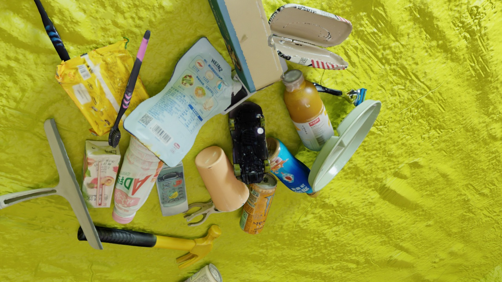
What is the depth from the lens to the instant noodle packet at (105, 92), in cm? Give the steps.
Opposite edges: (76, 56), (106, 133)
Actual size across the line of sight: about 12.2 cm
Apparent size = sqrt((106 - 76)^2 + (133 - 56)^2) = 83 px
Focal length: about 360 px
Distance = focal length * actual size / apparent size = 360 * 12.2 / 83 = 52.9 cm
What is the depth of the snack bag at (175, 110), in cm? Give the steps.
Opposite edges: (224, 59), (144, 146)
Actual size across the line of sight: about 18.6 cm
Apparent size = sqrt((224 - 144)^2 + (146 - 59)^2) = 118 px
Distance = focal length * actual size / apparent size = 360 * 18.6 / 118 = 56.7 cm
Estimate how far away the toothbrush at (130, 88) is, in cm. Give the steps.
Opposite edges: (145, 31), (112, 146)
Actual size across the line of sight: about 17.2 cm
Apparent size = sqrt((145 - 112)^2 + (146 - 31)^2) = 120 px
Distance = focal length * actual size / apparent size = 360 * 17.2 / 120 = 51.6 cm
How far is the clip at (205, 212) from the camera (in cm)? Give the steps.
Opposite edges: (186, 220), (213, 203)
Actual size across the line of sight: about 6.9 cm
Apparent size = sqrt((213 - 186)^2 + (220 - 203)^2) = 32 px
Distance = focal length * actual size / apparent size = 360 * 6.9 / 32 = 77.6 cm
